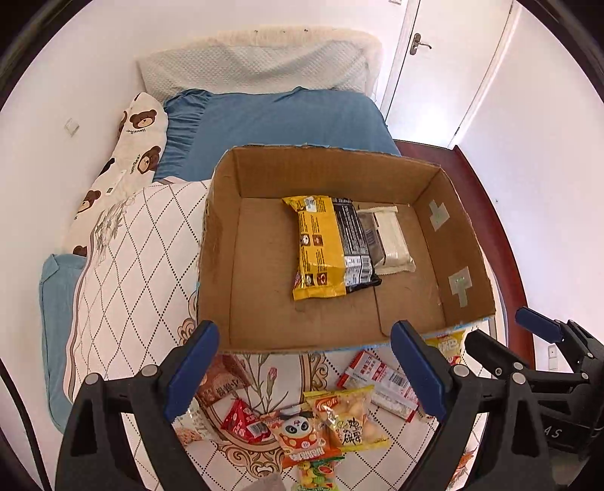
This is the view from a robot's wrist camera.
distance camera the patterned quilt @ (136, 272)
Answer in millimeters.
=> 311
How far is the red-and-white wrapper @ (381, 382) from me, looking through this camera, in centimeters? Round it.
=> 27
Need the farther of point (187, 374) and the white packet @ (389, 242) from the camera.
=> white packet @ (389, 242)
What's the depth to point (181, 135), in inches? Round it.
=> 39
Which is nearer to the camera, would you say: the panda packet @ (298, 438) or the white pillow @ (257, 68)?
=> panda packet
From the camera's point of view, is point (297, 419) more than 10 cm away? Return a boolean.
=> true
